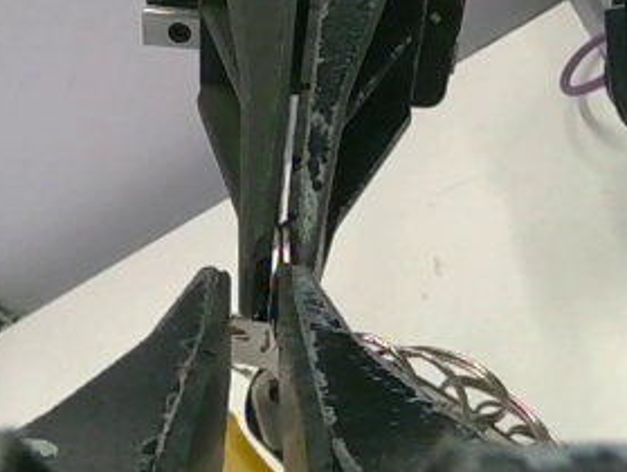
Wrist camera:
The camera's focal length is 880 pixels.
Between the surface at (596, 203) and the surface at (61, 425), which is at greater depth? The surface at (596, 203), I'd say.
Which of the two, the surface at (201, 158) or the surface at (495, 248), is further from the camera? It would be the surface at (201, 158).
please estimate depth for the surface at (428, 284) Depth: 64.2 centimetres.
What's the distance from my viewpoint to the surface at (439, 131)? Looks like 72.9 centimetres.
